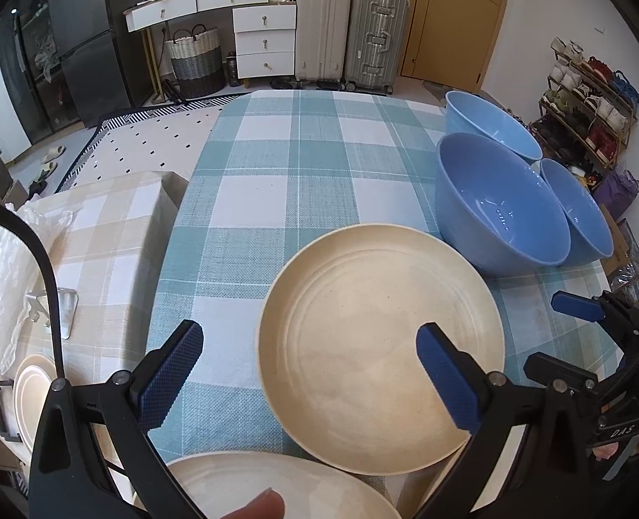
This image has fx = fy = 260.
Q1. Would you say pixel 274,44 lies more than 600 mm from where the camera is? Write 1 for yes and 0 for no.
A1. 1

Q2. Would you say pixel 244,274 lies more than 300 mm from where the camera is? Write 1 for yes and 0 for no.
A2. 0

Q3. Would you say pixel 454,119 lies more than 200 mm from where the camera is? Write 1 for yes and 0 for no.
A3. 1

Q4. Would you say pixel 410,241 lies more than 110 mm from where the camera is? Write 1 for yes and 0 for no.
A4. 1

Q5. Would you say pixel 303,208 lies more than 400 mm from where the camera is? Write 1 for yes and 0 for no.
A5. 0

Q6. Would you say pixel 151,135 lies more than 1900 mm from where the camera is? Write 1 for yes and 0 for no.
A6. 0

